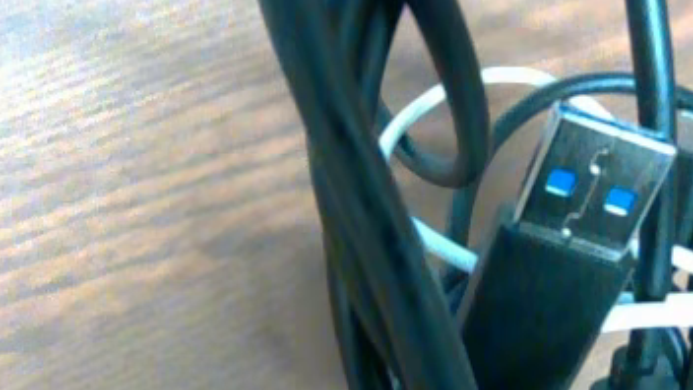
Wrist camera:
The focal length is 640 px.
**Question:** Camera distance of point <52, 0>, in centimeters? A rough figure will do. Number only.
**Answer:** 33

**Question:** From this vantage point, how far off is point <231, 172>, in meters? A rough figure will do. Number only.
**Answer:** 0.27

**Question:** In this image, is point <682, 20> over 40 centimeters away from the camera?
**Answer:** no

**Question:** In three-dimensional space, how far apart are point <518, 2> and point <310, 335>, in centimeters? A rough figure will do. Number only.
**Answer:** 17

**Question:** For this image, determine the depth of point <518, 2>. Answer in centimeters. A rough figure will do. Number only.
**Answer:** 29

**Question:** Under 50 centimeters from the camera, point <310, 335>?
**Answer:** yes

